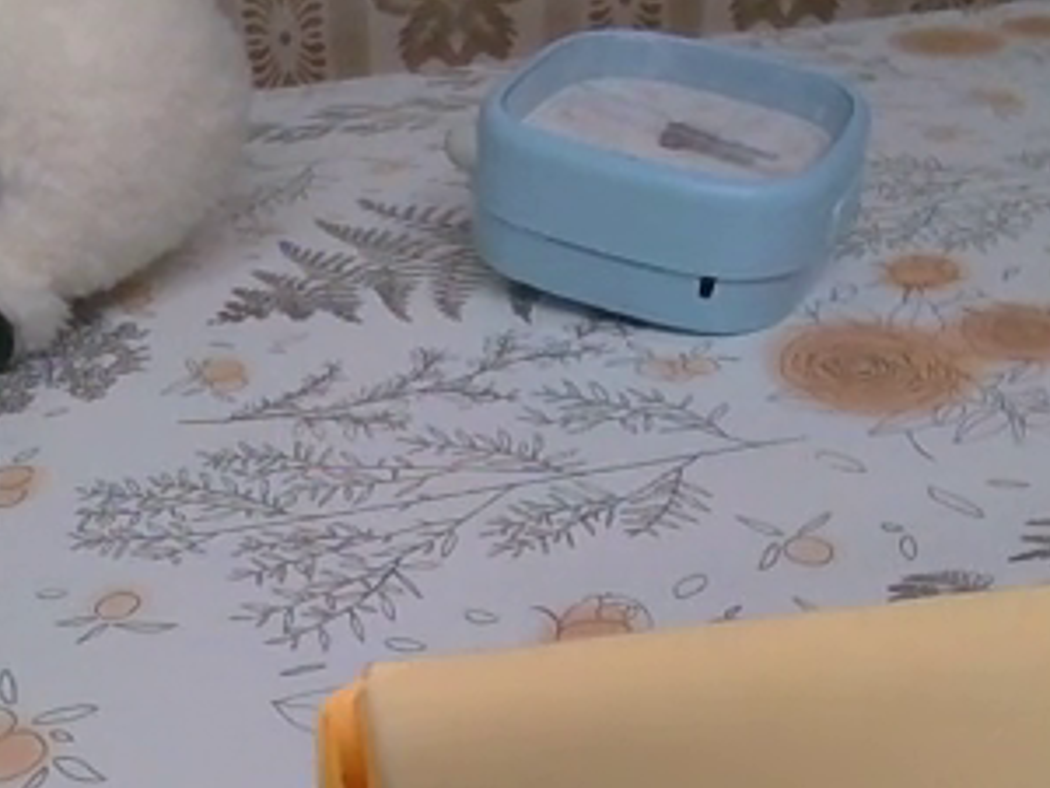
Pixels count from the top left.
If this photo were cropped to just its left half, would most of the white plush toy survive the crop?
yes
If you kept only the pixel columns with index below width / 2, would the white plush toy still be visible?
yes
